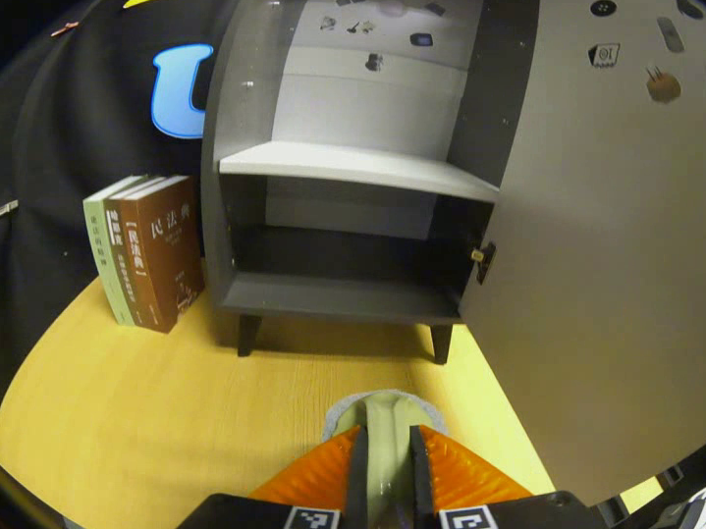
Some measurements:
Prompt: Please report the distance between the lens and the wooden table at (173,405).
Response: Approximately 350 mm.

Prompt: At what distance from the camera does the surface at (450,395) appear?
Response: Its depth is about 430 mm.

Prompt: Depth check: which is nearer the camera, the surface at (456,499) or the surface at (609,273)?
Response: The surface at (456,499), it seems.

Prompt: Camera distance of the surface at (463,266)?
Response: It's about 444 mm away.

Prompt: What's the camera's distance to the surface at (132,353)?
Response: About 416 mm.

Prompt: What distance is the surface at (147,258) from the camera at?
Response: 417 mm from the camera.

